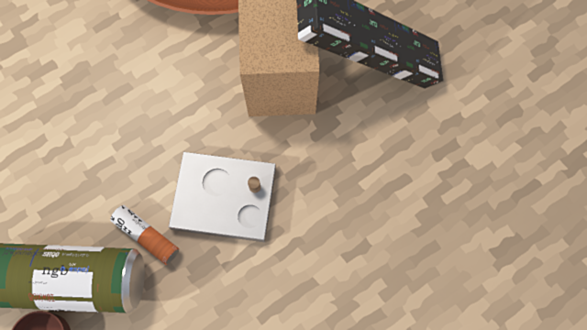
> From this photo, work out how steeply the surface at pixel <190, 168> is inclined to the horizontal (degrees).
0
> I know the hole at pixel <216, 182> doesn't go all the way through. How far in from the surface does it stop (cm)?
0.3
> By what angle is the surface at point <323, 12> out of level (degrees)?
41
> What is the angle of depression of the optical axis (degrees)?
73
